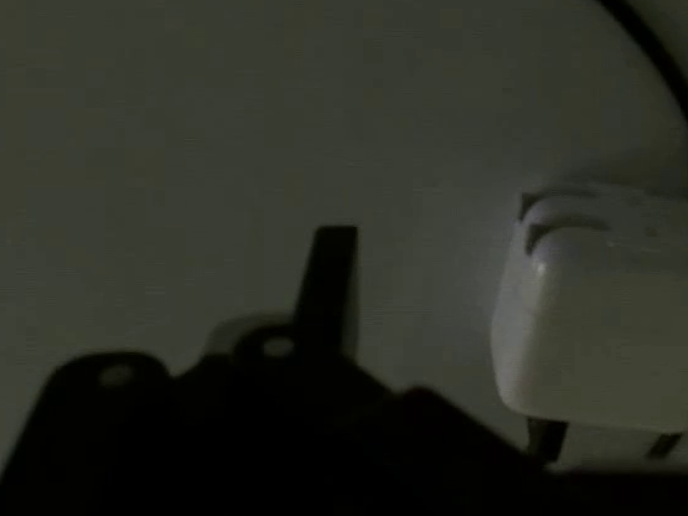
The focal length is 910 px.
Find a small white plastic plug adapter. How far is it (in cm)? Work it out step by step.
Position in the image: (624, 320)
Endpoints: (592, 427), (651, 189)
Apparent size = √((651 − 592)² + (427 − 189)²) = 245 px
Real size ≈ 5.4 cm
Depth = focal length × real size ÷ apparent size = 910 × 5.4 ÷ 245 = 20.1 cm
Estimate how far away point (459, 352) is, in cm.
22.0
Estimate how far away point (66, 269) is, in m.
0.20
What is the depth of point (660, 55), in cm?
18.8
